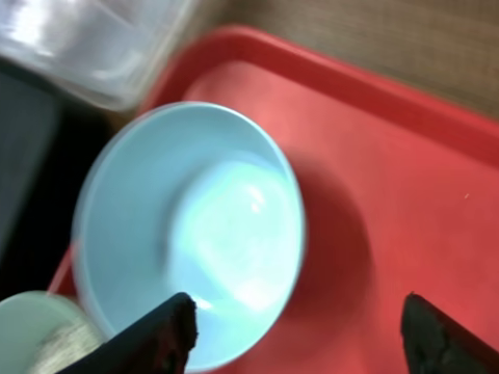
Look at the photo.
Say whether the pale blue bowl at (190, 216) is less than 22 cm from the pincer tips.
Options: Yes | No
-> Yes
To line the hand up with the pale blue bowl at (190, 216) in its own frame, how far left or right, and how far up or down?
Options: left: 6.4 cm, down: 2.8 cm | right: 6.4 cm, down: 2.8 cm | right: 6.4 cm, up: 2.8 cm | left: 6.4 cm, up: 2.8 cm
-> left: 6.4 cm, down: 2.8 cm
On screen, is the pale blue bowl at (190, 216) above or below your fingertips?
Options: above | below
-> above
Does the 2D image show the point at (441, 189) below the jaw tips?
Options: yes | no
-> no
